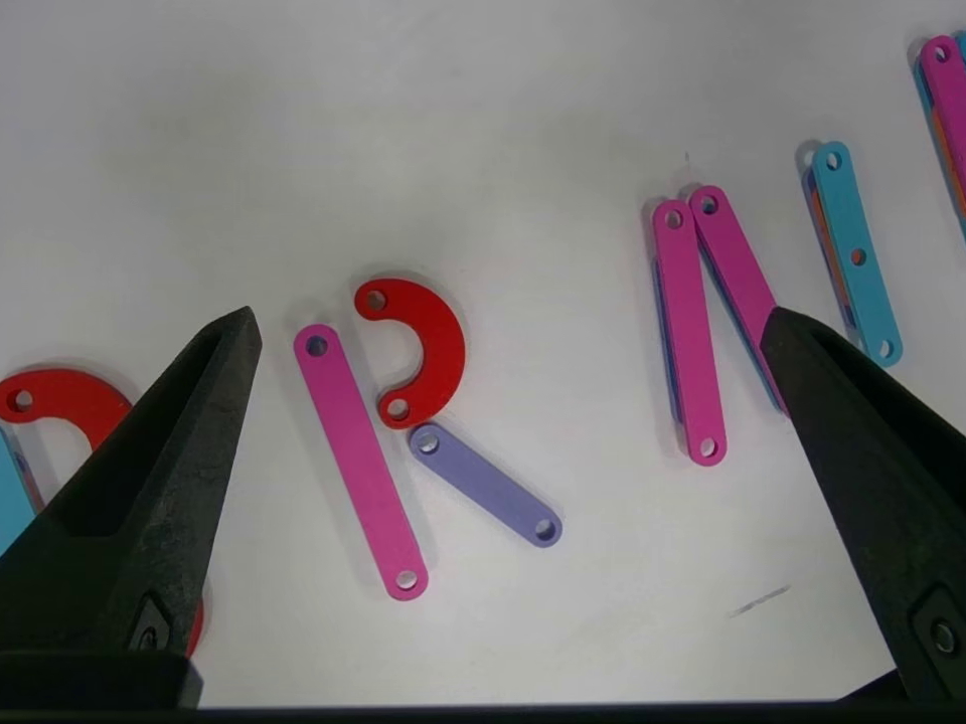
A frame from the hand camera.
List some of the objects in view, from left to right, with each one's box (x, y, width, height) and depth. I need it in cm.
- pink flat bar: [294, 325, 135, 275], 28.4 cm
- red curved piece: [354, 279, 112, 150], 29.5 cm
- purple flat bar: [409, 422, 152, 126], 30.1 cm
- pink flat bar: [652, 200, 75, 267], 31.3 cm
- pink flat bar: [688, 186, 97, 225], 31.6 cm

